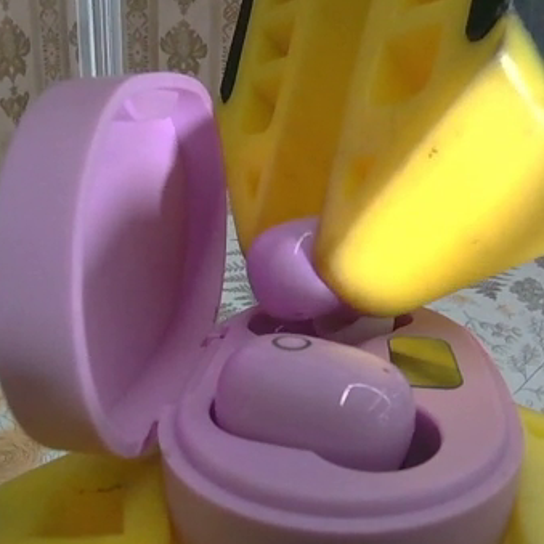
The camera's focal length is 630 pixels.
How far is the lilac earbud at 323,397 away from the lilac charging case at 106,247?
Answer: 27 mm
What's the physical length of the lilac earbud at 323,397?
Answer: 20 mm
